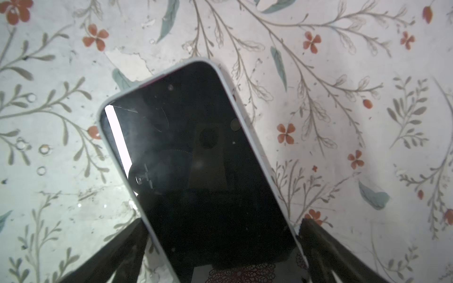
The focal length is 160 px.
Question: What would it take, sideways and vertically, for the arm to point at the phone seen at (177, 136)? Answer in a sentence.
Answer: Translate 0.027 metres to the left and 0.046 metres up.

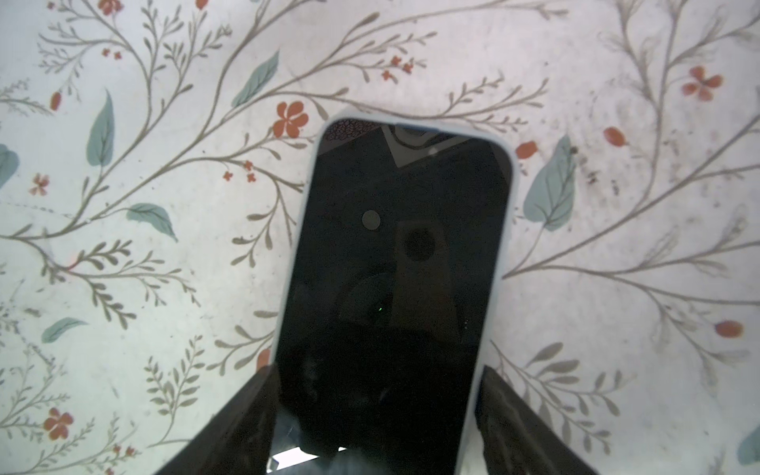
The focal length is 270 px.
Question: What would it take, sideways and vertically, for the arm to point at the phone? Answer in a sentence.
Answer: Translate 0.004 metres to the right and 0.019 metres up.

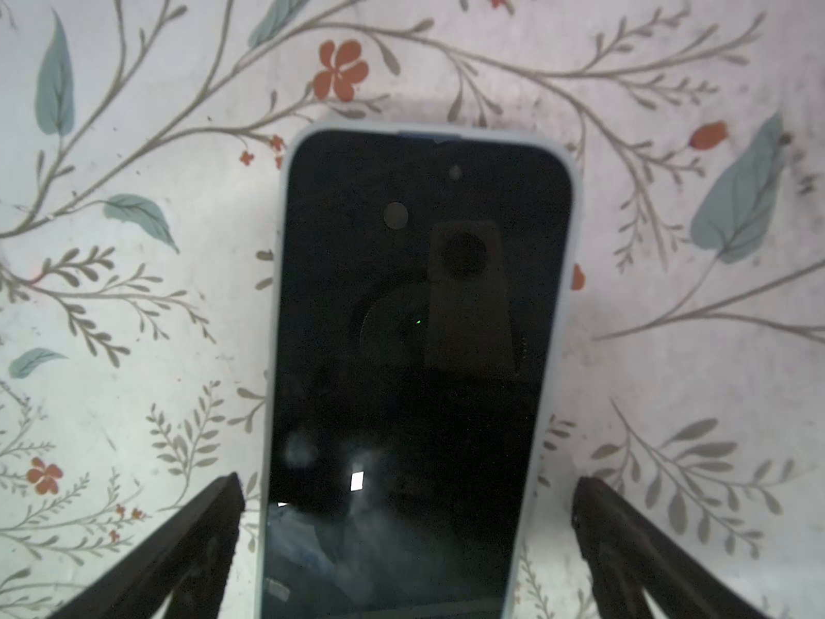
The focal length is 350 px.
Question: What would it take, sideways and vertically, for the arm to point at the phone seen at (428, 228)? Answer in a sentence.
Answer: Translate 0.006 metres to the right and 0.064 metres up.

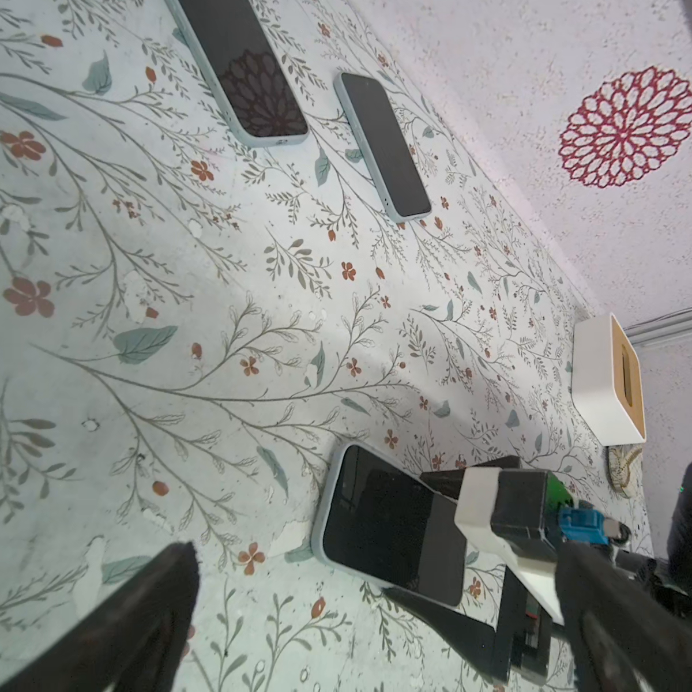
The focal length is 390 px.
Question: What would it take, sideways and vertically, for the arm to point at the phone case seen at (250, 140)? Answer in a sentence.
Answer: Translate 0.090 metres to the left and 0.084 metres up.

